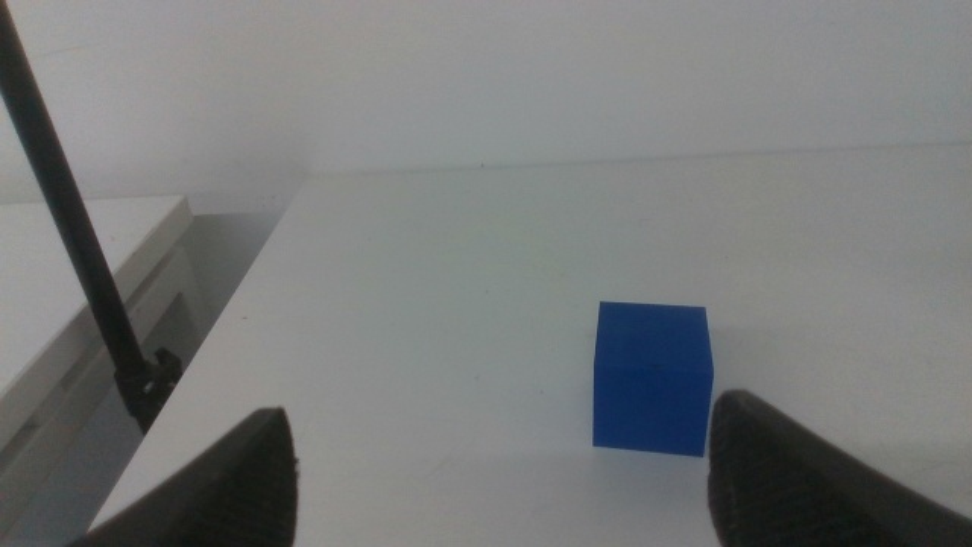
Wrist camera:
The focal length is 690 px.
distance camera the blue cube around 30.2cm
Measure the blue cube for me, longest side. around 7.1cm
For a 2cm opening, is the blue cube narrow enough? (yes/no) no
